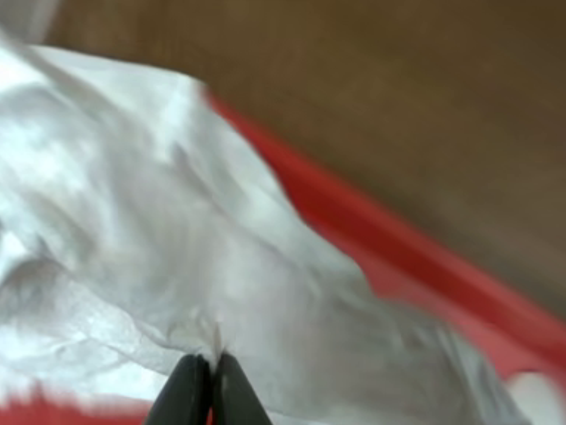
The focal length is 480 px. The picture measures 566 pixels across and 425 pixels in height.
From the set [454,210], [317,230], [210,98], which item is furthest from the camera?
[454,210]

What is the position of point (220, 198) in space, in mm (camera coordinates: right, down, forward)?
(-21, -5, 160)

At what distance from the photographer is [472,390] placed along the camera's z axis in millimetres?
205

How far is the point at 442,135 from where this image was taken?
0.196m

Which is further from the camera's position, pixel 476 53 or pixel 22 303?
pixel 476 53

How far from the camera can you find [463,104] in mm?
198

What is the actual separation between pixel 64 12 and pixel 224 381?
0.131 metres

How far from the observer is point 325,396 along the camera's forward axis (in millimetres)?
182

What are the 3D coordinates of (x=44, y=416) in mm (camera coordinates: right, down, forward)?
(-83, 72, 157)

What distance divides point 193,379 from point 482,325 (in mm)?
160

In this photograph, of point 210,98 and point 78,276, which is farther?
point 210,98

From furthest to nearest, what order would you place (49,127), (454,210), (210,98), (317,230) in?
(454,210) → (317,230) → (210,98) → (49,127)

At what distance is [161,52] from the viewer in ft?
0.520

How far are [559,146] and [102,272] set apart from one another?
188mm

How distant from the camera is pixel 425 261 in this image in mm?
185

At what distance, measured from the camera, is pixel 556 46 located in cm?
20.8

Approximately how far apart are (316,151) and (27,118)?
10.0 centimetres

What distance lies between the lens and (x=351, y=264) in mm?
179

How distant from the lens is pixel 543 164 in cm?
21.2

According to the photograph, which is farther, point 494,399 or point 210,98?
point 494,399

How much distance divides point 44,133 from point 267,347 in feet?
0.334

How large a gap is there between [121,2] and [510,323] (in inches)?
7.44

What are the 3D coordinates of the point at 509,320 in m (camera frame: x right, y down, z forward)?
(0.088, 0.043, 0.202)
